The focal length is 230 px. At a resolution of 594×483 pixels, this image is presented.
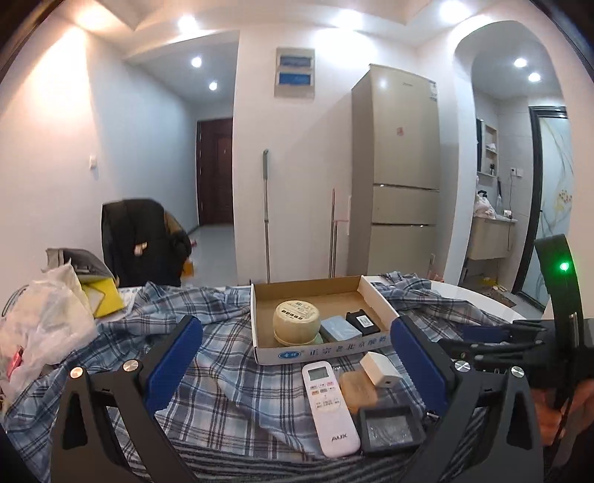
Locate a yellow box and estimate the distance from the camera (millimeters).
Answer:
(104, 297), 359 millimeters

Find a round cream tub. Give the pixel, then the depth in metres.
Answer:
[296, 321], 0.307 metres

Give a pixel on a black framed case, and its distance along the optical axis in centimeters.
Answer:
(390, 431), 18.3 centimeters

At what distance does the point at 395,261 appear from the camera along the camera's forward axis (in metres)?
1.46

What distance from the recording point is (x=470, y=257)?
161.7cm

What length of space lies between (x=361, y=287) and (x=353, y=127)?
151.5cm

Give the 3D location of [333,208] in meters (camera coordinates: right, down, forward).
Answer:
(0.269, -0.306, 1.618)

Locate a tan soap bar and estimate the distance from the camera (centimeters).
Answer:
(358, 391), 23.3 centimeters

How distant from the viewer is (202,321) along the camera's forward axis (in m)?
0.38

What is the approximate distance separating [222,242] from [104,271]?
299.5 cm

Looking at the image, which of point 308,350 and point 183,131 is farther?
point 183,131

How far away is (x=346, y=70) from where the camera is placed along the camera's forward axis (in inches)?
56.37

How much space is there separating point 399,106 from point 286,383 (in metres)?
1.53

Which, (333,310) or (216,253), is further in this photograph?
(216,253)

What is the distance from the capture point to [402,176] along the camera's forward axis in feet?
4.18

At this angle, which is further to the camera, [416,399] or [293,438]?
[416,399]

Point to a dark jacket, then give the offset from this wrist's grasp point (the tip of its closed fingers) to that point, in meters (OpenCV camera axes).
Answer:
(141, 242), offset (-1.002, -0.092, 1.100)

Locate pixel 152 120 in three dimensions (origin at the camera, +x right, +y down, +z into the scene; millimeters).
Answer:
(-1828, -1651, 2103)

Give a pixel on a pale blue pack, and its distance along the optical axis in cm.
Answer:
(340, 329), 35.1 cm

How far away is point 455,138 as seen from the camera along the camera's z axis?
129.2 centimetres

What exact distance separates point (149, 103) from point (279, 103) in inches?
73.36

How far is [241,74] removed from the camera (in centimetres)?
139.1

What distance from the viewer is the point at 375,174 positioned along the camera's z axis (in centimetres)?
127.0
